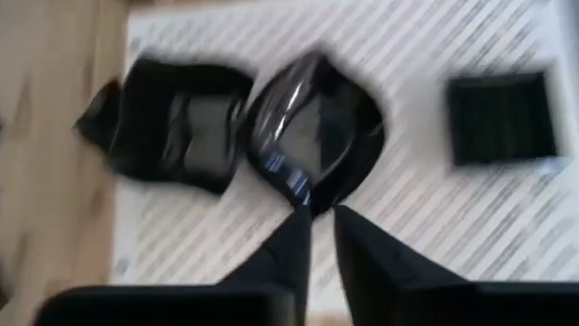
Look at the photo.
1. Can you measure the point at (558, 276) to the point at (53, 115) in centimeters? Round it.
57 centimetres.
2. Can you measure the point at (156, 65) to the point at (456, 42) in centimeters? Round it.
20 centimetres.
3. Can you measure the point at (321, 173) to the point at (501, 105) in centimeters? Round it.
12 centimetres.
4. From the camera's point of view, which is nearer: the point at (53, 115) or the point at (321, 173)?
The point at (321, 173).
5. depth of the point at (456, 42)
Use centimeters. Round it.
21 centimetres.
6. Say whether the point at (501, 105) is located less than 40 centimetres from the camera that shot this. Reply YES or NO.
YES.
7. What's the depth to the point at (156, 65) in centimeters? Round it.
21 centimetres.
